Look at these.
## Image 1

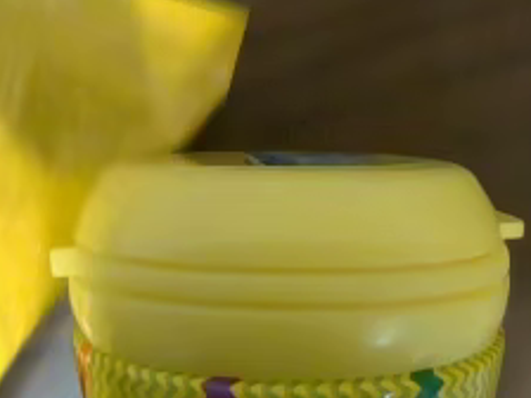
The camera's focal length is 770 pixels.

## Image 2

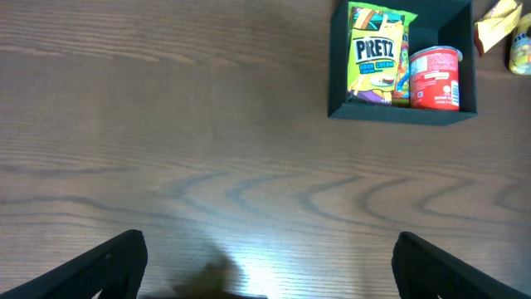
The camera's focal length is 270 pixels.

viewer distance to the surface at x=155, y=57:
454 mm
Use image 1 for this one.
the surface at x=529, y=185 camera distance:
126 mm
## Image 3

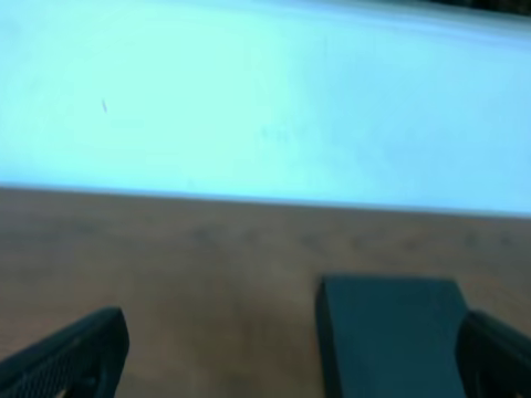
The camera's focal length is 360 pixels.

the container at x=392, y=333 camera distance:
446 mm
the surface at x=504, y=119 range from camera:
636 mm
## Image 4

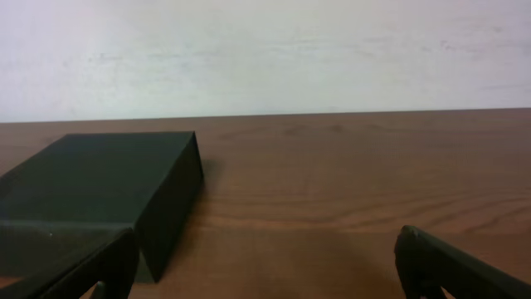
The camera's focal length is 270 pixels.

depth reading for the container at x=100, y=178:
285 mm
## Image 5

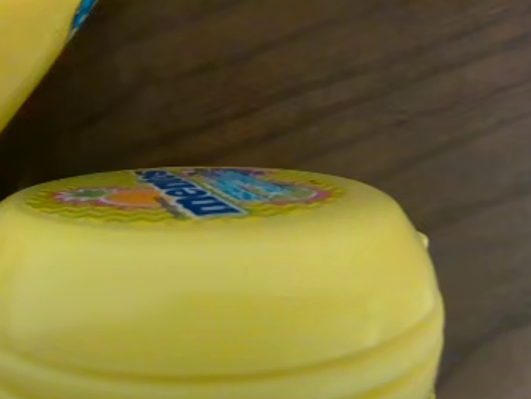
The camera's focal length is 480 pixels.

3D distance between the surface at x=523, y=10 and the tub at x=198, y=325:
79 mm
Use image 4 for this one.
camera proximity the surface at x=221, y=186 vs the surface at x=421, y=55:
the surface at x=221, y=186
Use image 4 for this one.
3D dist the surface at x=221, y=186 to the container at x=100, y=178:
162 mm
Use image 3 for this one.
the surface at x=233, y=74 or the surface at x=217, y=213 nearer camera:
the surface at x=233, y=74
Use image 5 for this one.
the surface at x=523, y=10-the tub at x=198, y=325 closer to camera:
the tub at x=198, y=325
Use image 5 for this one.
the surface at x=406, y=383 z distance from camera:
63 mm
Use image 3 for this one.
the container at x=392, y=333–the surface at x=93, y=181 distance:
609 mm
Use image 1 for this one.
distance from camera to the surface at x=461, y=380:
78 mm
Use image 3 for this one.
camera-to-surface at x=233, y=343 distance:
509 mm
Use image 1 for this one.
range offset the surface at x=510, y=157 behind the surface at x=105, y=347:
47 mm
